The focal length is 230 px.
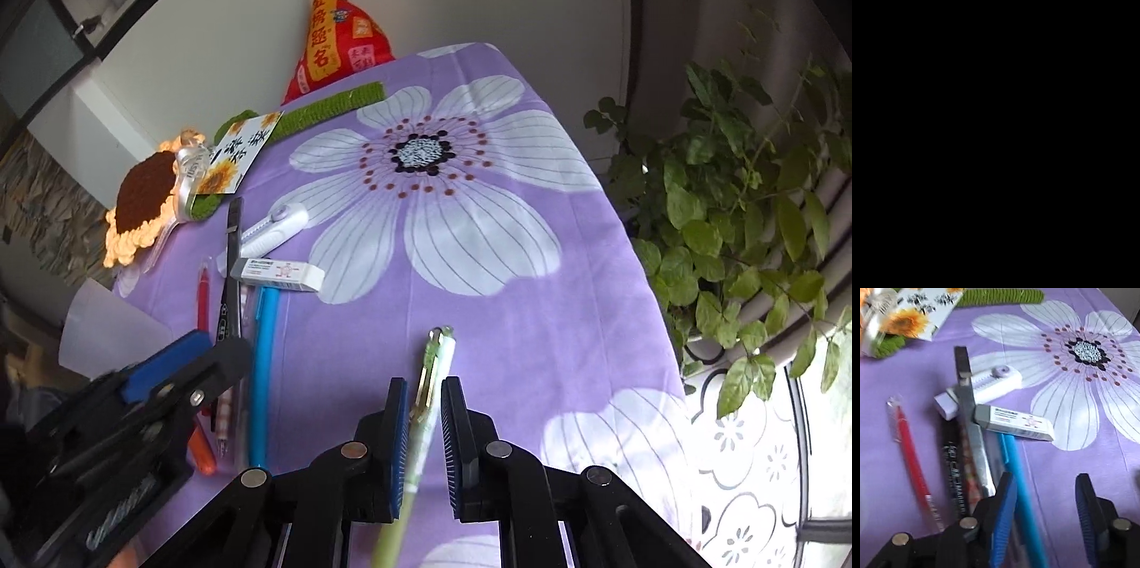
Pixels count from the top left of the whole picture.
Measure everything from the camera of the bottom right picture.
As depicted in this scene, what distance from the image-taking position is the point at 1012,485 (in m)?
0.114

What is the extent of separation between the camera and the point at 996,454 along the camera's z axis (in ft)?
0.550

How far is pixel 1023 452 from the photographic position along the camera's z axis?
0.176 metres

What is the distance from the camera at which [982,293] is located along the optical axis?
0.264 m

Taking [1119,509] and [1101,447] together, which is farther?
[1101,447]

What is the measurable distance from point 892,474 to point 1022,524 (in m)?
0.104

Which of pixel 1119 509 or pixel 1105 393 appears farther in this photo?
pixel 1105 393

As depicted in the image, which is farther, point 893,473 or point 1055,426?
point 1055,426

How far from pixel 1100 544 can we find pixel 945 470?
12.4 centimetres

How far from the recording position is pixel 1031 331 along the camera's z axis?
256mm

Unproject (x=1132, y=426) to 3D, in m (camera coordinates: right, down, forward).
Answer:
(0.121, -0.001, 0.189)

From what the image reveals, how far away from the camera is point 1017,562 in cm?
13.3

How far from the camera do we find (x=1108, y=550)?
0.209ft

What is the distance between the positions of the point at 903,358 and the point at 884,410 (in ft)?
0.217

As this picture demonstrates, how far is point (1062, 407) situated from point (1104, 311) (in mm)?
211

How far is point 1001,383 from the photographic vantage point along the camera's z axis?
191 millimetres

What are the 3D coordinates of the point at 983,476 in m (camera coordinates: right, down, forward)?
(-0.012, 0.033, 0.155)
